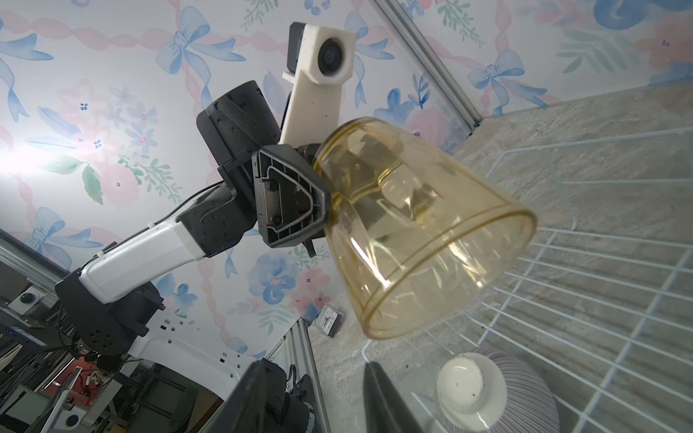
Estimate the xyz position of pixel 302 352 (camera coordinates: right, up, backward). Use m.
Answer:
(-0.113, -0.320, -0.657)

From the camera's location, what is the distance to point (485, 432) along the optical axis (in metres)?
0.25

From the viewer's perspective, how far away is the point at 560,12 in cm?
49.2

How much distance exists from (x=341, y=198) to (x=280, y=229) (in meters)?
0.06

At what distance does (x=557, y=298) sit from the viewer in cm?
35.2

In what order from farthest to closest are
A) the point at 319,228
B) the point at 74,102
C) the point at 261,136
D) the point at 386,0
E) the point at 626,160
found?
1. the point at 386,0
2. the point at 74,102
3. the point at 626,160
4. the point at 261,136
5. the point at 319,228

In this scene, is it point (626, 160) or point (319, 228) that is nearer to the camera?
point (319, 228)

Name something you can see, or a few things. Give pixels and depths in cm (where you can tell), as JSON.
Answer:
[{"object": "wallpaper", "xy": [21, 160], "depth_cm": 51.1}, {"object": "yellow tumbler", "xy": [428, 232]}]

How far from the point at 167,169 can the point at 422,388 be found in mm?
665

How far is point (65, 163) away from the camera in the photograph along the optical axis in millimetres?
535

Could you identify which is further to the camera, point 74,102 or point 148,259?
point 74,102

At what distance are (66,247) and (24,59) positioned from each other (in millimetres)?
386

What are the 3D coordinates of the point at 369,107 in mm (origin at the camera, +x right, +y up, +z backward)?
(56, 272, -738)

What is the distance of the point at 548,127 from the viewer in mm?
559

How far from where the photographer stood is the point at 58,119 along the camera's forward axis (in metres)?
0.52

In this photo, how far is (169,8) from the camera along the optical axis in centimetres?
54.7

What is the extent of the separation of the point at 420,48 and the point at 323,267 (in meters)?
0.60

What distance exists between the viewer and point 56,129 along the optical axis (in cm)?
51.8
